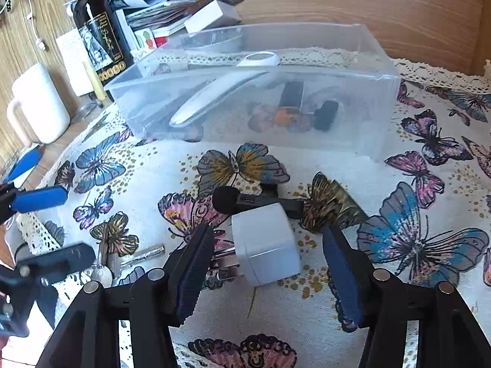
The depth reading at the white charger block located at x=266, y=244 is 10.2 centimeters.
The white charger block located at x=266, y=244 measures 2.8 centimeters across.
